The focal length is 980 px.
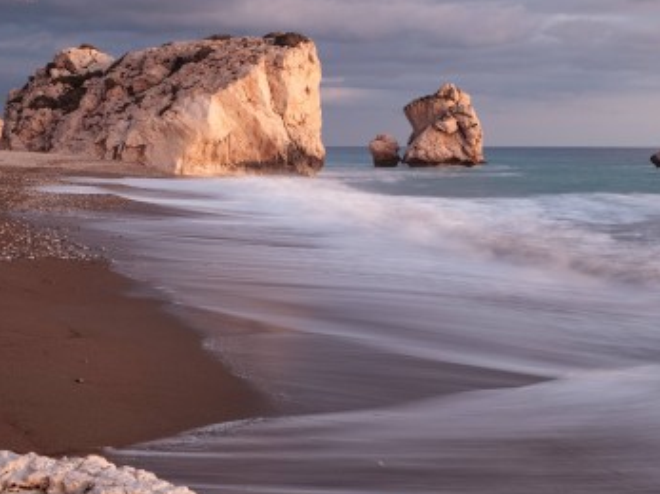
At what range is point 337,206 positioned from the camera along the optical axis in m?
31.9

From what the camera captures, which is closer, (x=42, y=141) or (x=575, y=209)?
(x=575, y=209)

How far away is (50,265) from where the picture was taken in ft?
37.0

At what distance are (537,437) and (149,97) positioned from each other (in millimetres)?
51223

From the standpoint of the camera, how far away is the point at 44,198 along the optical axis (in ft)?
81.1

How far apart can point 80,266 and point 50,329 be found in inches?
148

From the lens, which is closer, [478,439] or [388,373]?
[478,439]

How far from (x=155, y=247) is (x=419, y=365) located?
8018 millimetres

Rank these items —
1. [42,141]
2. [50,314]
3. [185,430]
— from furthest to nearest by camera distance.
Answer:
[42,141]
[50,314]
[185,430]

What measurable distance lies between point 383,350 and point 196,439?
9.84ft

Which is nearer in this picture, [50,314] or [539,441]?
[539,441]

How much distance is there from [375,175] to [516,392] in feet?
192

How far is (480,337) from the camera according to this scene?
938 centimetres

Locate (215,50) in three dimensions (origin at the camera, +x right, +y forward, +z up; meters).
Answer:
(-6.76, 58.47, 11.72)

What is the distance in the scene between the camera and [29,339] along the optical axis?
7.43 meters

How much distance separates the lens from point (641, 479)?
5.20 m

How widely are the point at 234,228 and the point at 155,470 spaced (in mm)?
15371

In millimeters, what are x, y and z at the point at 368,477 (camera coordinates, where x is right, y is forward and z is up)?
(197, 5003, -1184)

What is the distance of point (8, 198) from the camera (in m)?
23.5

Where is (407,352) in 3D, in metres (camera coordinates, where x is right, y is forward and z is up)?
(0.67, 8.28, -0.90)

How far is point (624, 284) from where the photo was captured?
1486cm

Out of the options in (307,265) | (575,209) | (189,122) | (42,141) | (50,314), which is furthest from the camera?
(42,141)

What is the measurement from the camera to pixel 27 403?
5.85m
